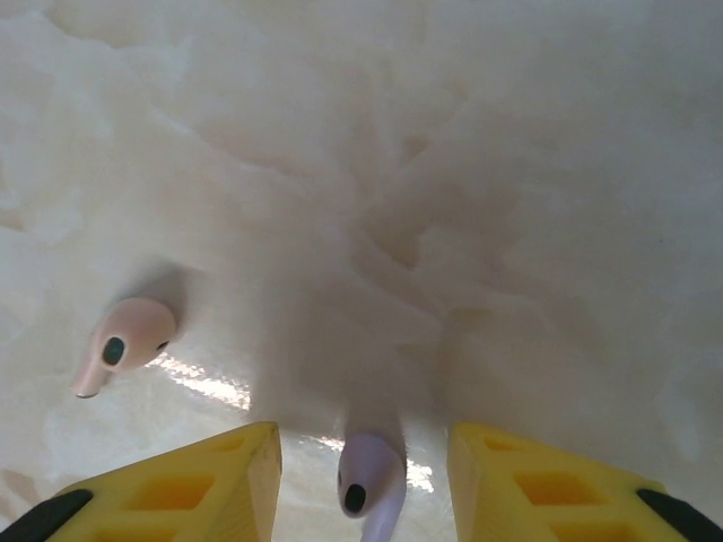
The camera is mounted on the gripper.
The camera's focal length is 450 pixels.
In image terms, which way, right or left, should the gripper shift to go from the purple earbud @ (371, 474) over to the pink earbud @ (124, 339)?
left
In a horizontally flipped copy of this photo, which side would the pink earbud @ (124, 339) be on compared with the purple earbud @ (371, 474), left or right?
right
